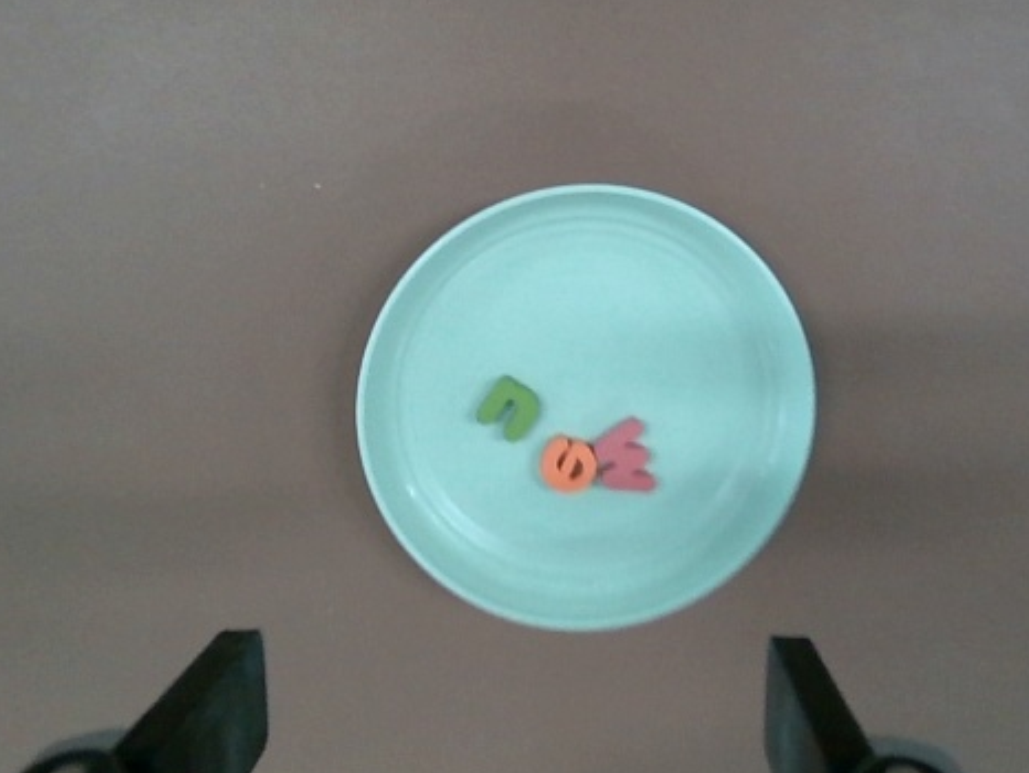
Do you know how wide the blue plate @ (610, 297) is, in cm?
about 19.8 centimeters
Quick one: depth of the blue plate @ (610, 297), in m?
about 0.380 meters
